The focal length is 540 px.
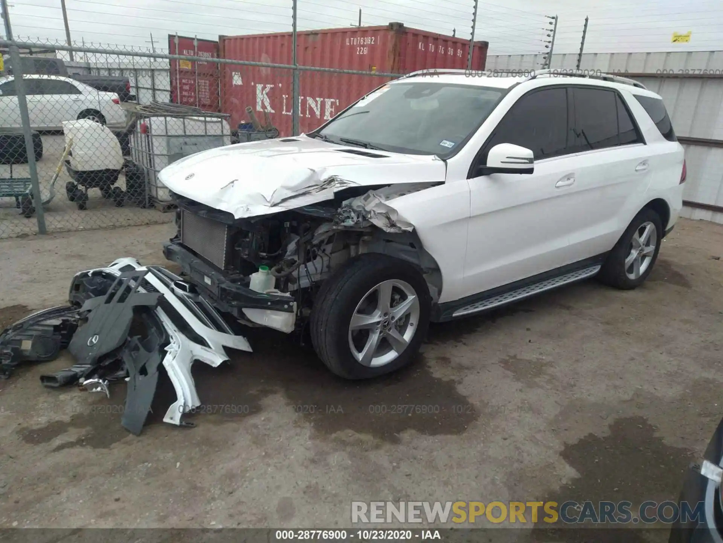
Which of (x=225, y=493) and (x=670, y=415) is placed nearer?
(x=225, y=493)

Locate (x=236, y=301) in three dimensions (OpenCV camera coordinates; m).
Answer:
(-0.72, 0.17, 3.11)

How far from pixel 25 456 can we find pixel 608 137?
4.68 m

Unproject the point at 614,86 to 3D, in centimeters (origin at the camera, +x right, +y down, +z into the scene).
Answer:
(221, -161, 471)

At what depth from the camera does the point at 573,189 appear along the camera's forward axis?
13.7ft

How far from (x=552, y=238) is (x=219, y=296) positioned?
2571 millimetres

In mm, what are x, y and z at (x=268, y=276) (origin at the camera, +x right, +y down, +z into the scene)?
(-551, 32, 3188)

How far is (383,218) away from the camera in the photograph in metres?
3.09

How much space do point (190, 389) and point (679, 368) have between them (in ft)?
11.2

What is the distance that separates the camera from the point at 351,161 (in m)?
3.30

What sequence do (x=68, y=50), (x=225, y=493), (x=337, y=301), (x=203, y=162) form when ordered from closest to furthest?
(x=225, y=493) → (x=337, y=301) → (x=203, y=162) → (x=68, y=50)

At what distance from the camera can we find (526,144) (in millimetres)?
3910

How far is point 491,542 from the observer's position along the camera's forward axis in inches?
92.4

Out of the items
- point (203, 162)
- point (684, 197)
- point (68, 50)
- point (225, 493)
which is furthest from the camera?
point (684, 197)

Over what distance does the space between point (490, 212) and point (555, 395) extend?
1.27m

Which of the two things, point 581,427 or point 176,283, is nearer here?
point 581,427

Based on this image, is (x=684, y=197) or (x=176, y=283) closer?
(x=176, y=283)

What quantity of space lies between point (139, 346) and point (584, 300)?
3.89 metres

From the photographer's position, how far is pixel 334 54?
1081 centimetres

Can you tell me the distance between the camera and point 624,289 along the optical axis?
530cm

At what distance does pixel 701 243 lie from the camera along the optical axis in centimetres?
746

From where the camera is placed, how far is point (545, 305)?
4941 millimetres

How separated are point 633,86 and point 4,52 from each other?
23.6ft
